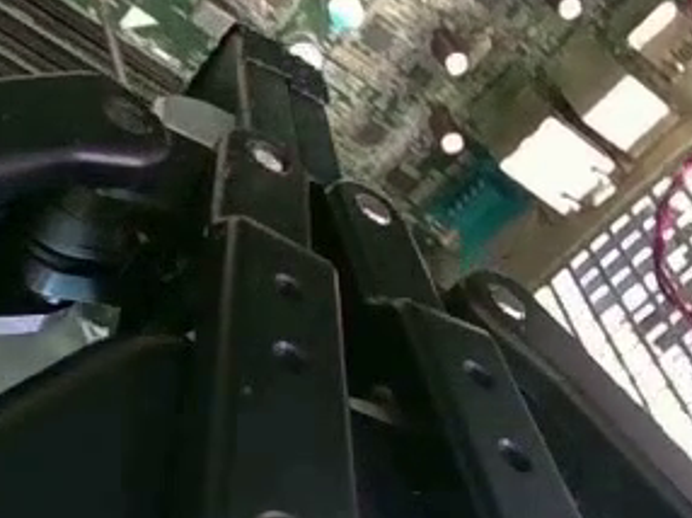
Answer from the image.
Work out which of the spot at x=291, y=509 and the spot at x=211, y=257 is closer to the camera.

spot at x=291, y=509

